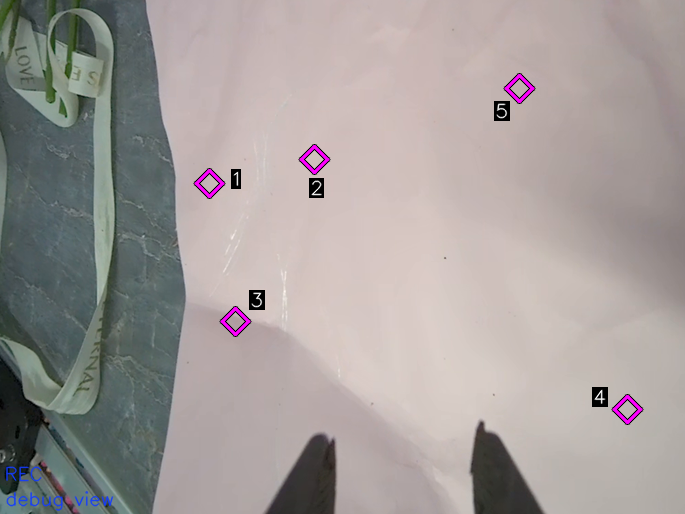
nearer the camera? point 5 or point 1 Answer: point 5
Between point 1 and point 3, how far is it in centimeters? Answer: 7.8cm
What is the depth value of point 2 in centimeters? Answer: 23.6cm
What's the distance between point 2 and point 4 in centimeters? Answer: 17.0cm
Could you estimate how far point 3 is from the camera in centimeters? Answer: 27.5cm
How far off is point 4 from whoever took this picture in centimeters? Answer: 16.1cm
